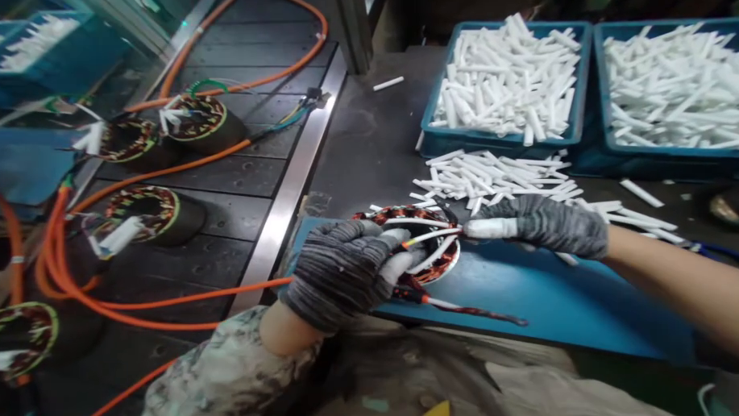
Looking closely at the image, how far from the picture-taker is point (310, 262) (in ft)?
0.69

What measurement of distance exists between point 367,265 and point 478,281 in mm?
225

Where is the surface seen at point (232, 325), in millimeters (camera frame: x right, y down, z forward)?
(-124, 140, 224)

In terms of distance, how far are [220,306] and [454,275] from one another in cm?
36.7

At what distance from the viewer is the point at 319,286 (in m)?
0.20

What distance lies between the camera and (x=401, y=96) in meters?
0.50

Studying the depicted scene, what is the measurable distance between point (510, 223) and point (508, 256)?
0.15 meters

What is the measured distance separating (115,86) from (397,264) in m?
0.89

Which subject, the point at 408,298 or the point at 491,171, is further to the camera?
the point at 491,171

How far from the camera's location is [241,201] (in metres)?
0.46

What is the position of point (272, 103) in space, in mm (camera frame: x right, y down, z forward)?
(-202, -286, 535)

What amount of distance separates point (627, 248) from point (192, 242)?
571 millimetres

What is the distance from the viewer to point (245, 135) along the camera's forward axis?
50.1 cm

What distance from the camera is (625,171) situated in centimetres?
37.2

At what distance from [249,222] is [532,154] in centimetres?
46.0

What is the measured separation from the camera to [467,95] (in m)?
0.34

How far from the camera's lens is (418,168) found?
0.42 meters

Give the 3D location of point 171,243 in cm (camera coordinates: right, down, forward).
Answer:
(-34.7, 8.2, 44.0)

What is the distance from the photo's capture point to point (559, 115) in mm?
332
